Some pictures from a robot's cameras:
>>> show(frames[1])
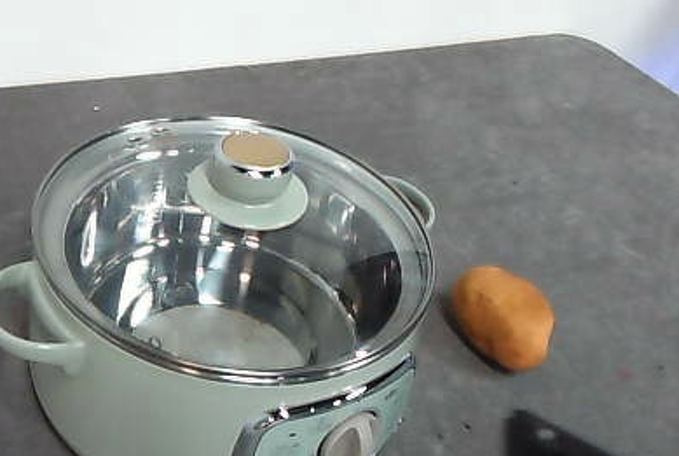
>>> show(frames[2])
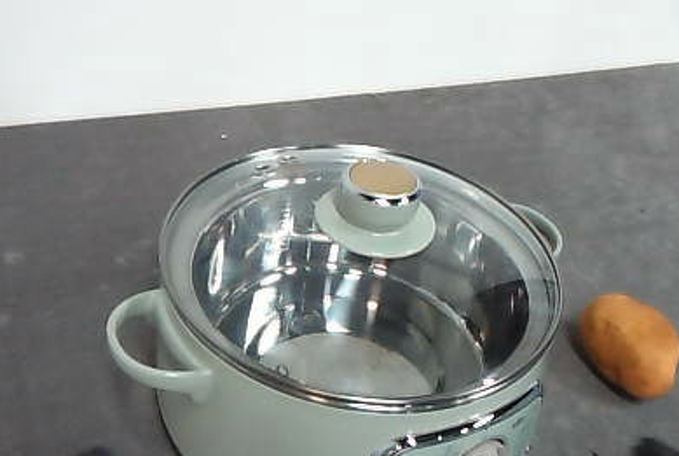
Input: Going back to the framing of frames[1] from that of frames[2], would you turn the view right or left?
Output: right
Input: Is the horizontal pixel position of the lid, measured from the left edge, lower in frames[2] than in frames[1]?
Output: no
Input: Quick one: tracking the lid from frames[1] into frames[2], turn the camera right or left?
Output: right
